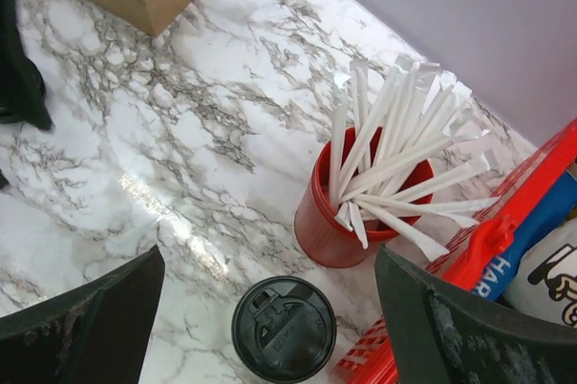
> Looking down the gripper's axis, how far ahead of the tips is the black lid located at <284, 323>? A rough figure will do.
5cm.
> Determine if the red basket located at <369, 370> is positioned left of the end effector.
No.
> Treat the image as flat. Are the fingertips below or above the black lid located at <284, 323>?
Above.
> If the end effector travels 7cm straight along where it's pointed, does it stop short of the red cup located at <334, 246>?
Yes.
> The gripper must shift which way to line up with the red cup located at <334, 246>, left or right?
Right.
